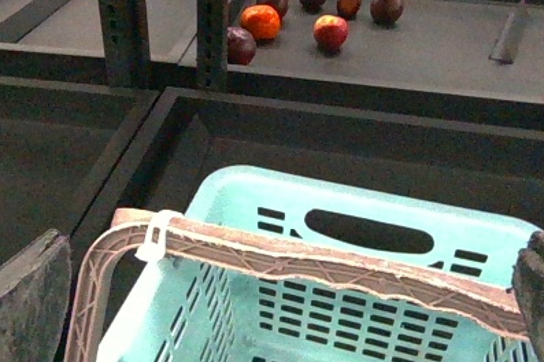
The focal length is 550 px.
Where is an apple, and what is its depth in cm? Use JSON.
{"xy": [330, 28], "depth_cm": 120.7}
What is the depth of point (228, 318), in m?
0.523
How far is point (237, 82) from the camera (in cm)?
93.7
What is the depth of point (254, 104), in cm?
83.9
